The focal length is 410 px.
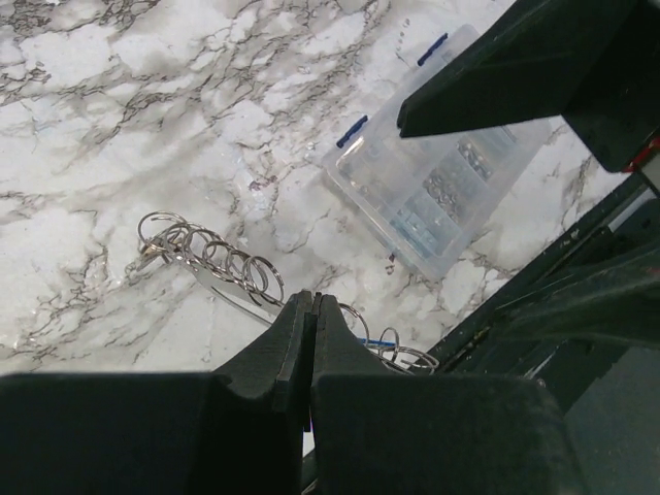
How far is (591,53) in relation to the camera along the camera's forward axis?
0.490 ft

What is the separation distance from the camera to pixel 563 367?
424mm

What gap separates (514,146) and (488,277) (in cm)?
14.4

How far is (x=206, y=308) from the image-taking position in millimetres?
314

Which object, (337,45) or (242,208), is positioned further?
(337,45)

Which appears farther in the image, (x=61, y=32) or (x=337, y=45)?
(x=337, y=45)

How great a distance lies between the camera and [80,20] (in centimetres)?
30.0

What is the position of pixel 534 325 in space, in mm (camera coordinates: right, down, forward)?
(53, 19, 107)

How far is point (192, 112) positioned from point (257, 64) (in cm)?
7.1

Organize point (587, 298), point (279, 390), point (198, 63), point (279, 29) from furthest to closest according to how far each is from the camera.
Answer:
1. point (279, 29)
2. point (198, 63)
3. point (587, 298)
4. point (279, 390)

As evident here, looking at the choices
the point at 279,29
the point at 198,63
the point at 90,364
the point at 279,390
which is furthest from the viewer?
the point at 279,29

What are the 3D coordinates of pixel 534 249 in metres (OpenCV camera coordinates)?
(0.214, -0.004, 0.428)

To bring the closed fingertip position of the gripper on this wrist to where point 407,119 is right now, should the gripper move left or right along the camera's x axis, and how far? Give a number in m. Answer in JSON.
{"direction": "right", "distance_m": 0.035}

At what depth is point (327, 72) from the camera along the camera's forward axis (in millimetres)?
363

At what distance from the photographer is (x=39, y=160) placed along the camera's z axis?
284 mm

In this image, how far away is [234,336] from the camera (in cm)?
32.0

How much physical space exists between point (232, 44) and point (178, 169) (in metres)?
0.117

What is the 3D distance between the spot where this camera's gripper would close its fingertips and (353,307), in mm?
209

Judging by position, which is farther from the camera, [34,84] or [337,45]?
[337,45]

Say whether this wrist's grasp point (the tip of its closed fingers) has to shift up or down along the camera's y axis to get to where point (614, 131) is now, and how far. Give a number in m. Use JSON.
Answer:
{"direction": "up", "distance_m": 0.066}

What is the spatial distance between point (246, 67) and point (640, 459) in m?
0.581

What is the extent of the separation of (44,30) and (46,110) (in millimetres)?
60

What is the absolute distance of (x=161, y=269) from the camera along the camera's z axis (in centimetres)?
30.5

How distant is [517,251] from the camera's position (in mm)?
420

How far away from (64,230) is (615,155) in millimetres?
330

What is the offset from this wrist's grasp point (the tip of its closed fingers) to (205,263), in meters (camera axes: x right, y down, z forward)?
(-0.093, -0.010, 0.167)

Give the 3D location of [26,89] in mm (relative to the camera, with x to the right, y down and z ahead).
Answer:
(-219, -116, 285)
